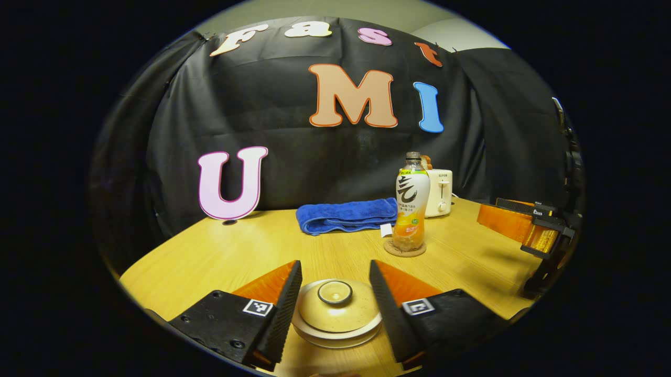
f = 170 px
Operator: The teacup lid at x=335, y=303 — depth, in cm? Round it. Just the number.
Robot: 9
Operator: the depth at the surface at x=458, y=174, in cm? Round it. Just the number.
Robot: 70
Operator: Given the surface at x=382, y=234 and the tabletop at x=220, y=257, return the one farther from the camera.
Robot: surface at x=382, y=234
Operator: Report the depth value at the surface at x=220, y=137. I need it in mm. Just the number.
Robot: 498
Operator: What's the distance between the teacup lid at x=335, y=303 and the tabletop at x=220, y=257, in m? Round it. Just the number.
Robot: 0.29
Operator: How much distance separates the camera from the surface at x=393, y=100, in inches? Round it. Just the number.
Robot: 23
